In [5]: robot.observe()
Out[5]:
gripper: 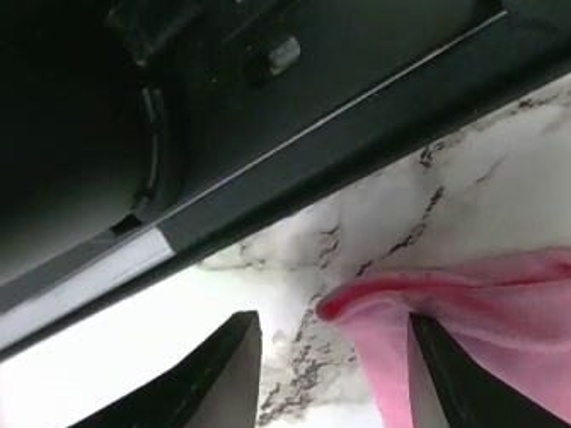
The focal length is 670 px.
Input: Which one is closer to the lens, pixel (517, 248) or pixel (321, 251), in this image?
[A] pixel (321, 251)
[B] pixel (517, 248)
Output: [B] pixel (517, 248)
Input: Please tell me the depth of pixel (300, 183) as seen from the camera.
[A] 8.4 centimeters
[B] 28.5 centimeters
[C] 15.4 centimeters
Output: [C] 15.4 centimeters
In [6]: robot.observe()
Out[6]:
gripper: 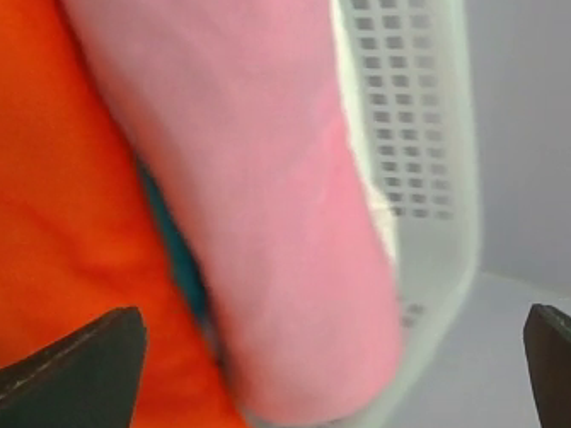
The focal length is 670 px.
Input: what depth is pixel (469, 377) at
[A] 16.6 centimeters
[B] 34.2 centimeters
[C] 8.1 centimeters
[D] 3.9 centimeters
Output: [B] 34.2 centimeters
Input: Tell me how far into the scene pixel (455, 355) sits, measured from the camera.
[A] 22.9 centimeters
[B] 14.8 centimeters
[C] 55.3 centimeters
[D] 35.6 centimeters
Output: [D] 35.6 centimeters
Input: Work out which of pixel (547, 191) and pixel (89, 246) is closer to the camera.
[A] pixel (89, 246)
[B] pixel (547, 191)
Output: [A] pixel (89, 246)
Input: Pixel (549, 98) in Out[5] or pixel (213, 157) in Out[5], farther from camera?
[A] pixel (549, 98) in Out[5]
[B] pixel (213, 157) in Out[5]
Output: [B] pixel (213, 157) in Out[5]
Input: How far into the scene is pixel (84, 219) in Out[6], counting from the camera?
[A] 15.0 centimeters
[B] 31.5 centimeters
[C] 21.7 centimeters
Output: [C] 21.7 centimeters
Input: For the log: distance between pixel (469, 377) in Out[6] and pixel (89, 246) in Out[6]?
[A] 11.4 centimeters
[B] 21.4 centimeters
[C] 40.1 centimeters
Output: [B] 21.4 centimeters
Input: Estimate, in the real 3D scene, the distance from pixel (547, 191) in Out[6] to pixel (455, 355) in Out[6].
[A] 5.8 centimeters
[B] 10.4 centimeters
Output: [B] 10.4 centimeters
